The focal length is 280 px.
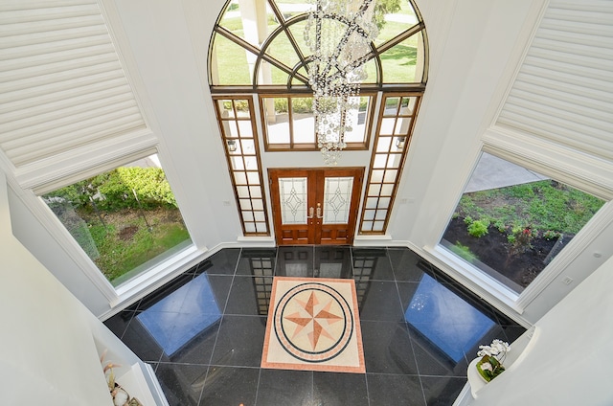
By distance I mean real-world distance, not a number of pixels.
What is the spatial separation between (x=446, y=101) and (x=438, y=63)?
60cm

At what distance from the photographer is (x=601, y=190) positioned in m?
3.42

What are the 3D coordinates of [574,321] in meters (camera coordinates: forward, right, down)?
(2.35, 2.21, 0.98)

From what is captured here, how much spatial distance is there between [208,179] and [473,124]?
442 centimetres

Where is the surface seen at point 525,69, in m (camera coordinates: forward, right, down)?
(3.57, 2.75, -1.68)

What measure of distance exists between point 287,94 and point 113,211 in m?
4.13

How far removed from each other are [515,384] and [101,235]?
635 cm

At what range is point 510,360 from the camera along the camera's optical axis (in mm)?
3375

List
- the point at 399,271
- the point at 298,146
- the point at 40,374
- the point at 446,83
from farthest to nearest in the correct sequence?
the point at 399,271 → the point at 298,146 → the point at 446,83 → the point at 40,374

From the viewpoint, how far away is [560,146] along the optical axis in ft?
11.8

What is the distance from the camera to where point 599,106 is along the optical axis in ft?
10.5

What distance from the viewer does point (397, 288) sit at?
549cm

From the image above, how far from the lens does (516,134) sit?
3.90 m

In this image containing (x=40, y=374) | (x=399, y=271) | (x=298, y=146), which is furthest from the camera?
(x=399, y=271)

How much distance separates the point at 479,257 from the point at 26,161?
726 centimetres

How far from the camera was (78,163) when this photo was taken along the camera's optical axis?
3.71m

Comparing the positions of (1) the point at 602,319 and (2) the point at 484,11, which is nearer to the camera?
(1) the point at 602,319

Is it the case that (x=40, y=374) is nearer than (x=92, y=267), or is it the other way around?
(x=40, y=374)

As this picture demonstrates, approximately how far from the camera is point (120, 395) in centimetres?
285

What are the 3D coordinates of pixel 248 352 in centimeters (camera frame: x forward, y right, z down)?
(457, -93, 241)

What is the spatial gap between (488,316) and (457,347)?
0.93 metres

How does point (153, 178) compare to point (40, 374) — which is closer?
point (40, 374)

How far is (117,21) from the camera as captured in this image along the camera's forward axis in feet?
11.2
